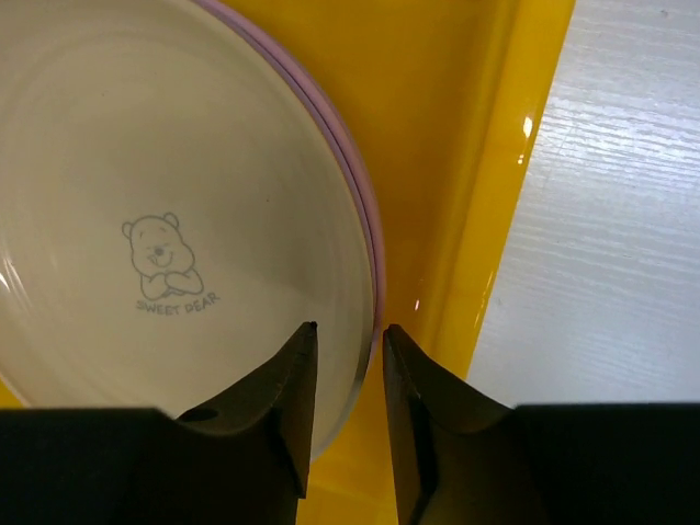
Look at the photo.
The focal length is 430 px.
how far away is the spot at (233, 330) from the camera in this shot
190 mm
What is the distance between the camera and the spot at (41, 47)?
156 mm
Tell me: the spot at (320, 217) or the spot at (81, 282), which is nearer the camera?
the spot at (320, 217)
Distance of the spot at (104, 103) from the lens?
162 mm
what is the distance from camera to the spot at (286, 136) minus the distance to the spot at (519, 78)
45 mm
Please determine how far apart the spot at (104, 103) and the spot at (320, 217) are.
92 mm
